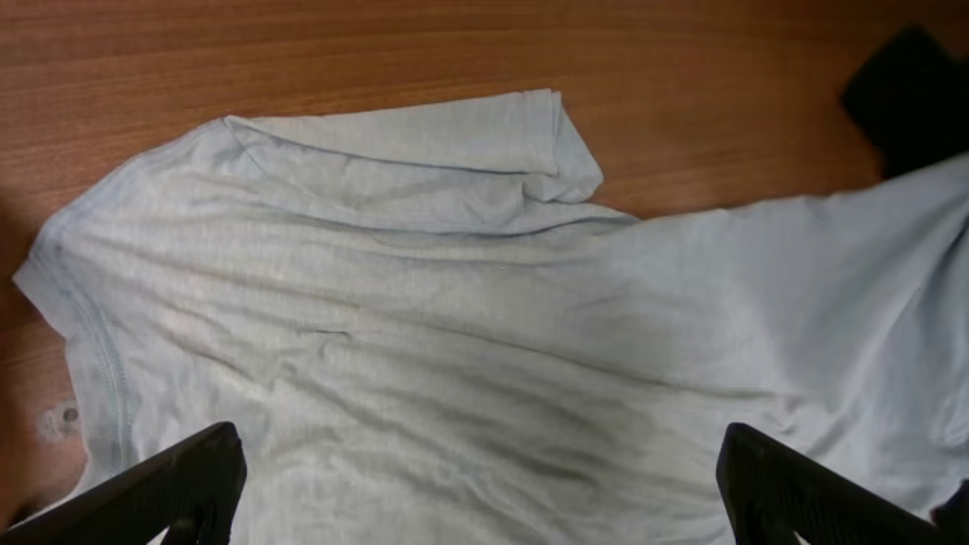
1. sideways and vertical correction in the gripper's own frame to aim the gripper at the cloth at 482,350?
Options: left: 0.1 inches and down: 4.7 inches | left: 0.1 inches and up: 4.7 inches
left: 0.1 inches and down: 4.7 inches
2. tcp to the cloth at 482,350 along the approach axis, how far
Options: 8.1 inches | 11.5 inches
8.1 inches
